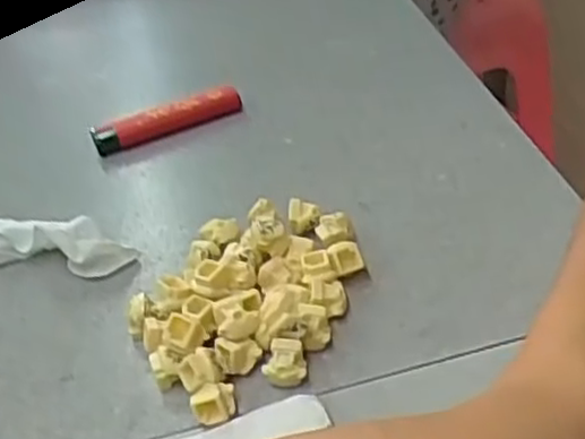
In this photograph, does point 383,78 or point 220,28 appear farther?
point 220,28

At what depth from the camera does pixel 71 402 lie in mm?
297

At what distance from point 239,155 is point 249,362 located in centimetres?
13.9

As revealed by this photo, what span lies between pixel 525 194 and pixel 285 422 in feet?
0.51

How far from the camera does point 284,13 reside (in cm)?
52.6

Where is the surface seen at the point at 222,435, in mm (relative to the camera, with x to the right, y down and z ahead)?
(-24, 72, 272)

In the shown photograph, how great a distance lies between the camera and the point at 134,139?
416 mm

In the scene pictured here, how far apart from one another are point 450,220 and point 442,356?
0.07 m

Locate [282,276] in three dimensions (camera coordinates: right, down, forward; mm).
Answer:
(-4, 22, 318)

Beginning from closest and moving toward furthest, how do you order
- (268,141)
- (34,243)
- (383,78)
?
(34,243), (268,141), (383,78)

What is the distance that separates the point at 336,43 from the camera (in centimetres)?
49.7

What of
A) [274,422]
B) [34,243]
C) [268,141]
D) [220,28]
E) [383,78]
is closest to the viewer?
[274,422]

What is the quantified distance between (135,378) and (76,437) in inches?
1.18

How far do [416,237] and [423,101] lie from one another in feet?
0.29

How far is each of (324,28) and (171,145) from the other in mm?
149

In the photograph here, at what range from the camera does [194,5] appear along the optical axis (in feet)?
1.88

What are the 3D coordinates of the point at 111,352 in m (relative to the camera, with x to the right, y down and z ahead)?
(-0.070, 0.051, 0.313)

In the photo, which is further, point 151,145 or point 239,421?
point 151,145

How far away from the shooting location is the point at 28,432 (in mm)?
289

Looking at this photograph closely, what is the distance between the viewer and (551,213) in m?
0.34

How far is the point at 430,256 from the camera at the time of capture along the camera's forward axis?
330mm

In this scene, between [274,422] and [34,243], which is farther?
[34,243]

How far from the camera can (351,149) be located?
0.40 metres
